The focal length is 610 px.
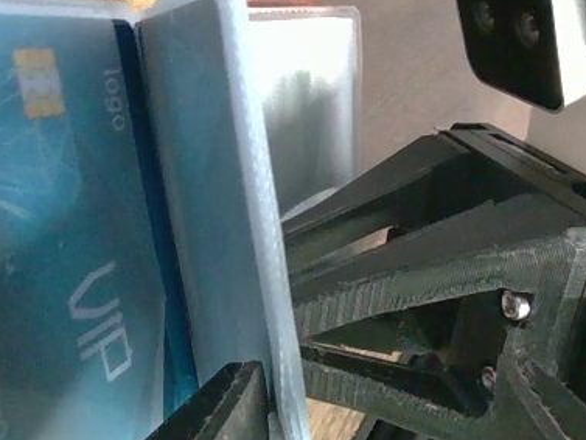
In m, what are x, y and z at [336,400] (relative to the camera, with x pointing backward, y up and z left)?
(-0.140, -0.040, -0.010)

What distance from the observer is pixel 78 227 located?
109 millimetres

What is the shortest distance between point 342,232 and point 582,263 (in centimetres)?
5.9

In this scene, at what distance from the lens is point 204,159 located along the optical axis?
10.0 cm

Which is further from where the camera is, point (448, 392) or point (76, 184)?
point (448, 392)

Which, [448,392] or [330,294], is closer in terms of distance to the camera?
[330,294]

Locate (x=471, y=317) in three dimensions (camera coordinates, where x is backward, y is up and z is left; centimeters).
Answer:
(-14.3, -2.3, -4.3)

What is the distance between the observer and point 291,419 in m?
0.096

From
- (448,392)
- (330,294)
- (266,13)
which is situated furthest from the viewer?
(266,13)

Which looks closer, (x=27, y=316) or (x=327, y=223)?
(x=27, y=316)

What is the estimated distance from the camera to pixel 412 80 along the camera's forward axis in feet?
0.905

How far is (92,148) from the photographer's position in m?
0.110

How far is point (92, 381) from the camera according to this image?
4.48 inches

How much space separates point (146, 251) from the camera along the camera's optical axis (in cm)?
12.0

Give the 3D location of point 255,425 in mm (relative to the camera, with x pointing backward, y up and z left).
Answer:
(-96, -31, 5)

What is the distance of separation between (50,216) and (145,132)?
23 mm

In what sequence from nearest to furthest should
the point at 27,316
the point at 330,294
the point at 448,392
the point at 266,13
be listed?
the point at 27,316 → the point at 330,294 → the point at 448,392 → the point at 266,13

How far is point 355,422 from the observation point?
0.233 meters

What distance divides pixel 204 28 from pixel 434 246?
0.224ft

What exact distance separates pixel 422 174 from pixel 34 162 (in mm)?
95

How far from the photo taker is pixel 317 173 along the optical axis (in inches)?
7.74

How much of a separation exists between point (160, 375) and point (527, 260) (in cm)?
7.8
